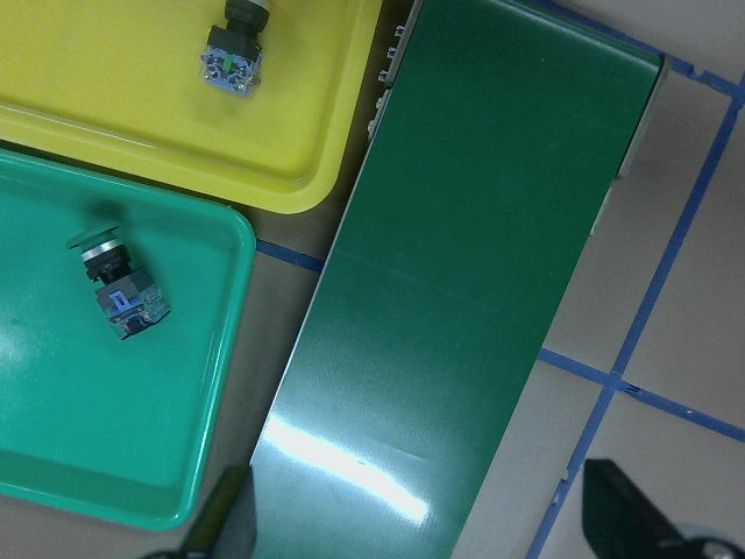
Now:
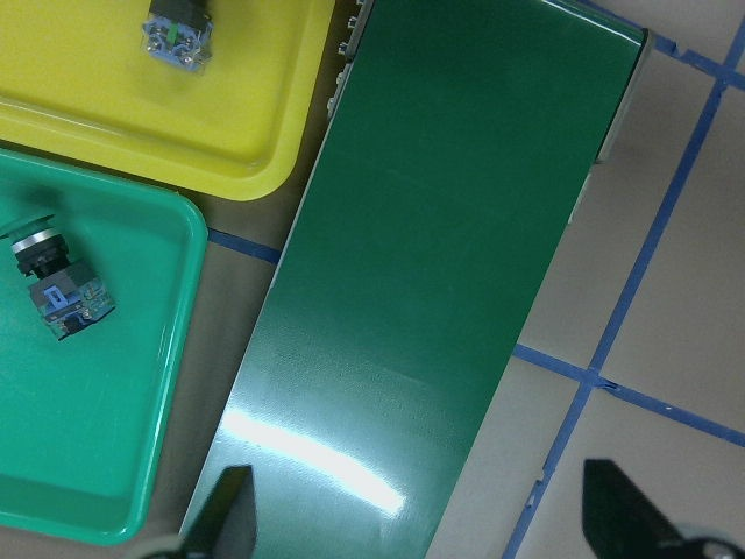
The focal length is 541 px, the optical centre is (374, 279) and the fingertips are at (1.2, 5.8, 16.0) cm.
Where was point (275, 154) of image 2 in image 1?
[318, 171]
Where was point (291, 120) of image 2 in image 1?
[333, 140]
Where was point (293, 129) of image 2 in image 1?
[336, 150]
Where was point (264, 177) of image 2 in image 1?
[308, 192]
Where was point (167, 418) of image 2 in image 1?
[215, 414]
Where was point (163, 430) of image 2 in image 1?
[212, 425]
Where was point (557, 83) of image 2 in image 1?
[579, 105]
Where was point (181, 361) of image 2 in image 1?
[229, 361]
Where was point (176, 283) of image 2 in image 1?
[226, 289]
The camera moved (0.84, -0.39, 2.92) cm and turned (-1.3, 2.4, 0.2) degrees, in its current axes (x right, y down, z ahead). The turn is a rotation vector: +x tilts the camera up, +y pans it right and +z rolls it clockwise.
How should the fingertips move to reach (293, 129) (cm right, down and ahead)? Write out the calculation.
Same point in image 1: (336, 150)
Lens distortion: small
Without the rotation = (336, 150) rotated by (1.3, -2.4, -0.2) degrees = (312, 137)
Parallax in x = 312 - 293 = 19 px
Pixels from centre = 312 - 374 = -62 px
Depth = (focal length · move right - pixels from centre · move ahead) / parallax = (541 · 0.84 - (-62) · 2.92) / 19 = (454.44 - (-181.04)) / 19 = 635.48 / 19 = 33.4 cm
Right of the camera = (x - centre x) · depth / focal length = (293 - 374) · 33.4 / 541 = -5.0 cm
Down from the camera = (y - centre y) · depth / focal length = (129 - 279) · 33.4 / 541 = -9.3 cm
From the fingertips = (right, down, depth) - fingertips = (-5.0, -9.3, 33.4) - (1.2, 5.8, 16.0) = (-6.2, -15.1, 17.4) cm
Between the fingers? no
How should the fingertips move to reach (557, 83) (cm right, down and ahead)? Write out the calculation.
Same point in image 1: (579, 105)
Lens distortion: small, but the shift is too small to rely on once the turn is undone
Depth ≈ 30.7 cm
Right of the camera = (x - centre x) · depth / focal length = (557 - 374) · 30.7 / 541 = 10.4 cm
Down from the camera = (y - centre y) · depth / focal length = (83 - 279) · 30.7 / 541 = -11.1 cm
From the fingertips = (right, down, depth) - fingertips = (10.4, -11.1, 30.7) - (1.2, 5.8, 16.0) = (9.2, -16.9, 14.7) cm
Between the fingers? no
